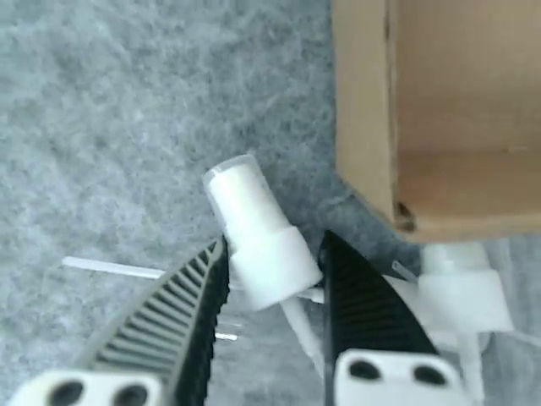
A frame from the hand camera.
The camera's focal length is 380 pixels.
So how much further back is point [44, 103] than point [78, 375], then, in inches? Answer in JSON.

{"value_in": 1.4}

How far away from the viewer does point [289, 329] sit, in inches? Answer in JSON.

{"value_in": 5.1}

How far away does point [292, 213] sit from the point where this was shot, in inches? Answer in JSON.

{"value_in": 4.7}

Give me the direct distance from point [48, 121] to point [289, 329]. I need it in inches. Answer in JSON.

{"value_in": 3.9}

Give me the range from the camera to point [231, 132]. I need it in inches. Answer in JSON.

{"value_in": 4.3}

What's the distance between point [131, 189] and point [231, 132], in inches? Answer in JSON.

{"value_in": 1.4}

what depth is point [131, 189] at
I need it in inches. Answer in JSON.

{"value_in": 4.5}

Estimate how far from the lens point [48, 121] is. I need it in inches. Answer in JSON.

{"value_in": 4.3}

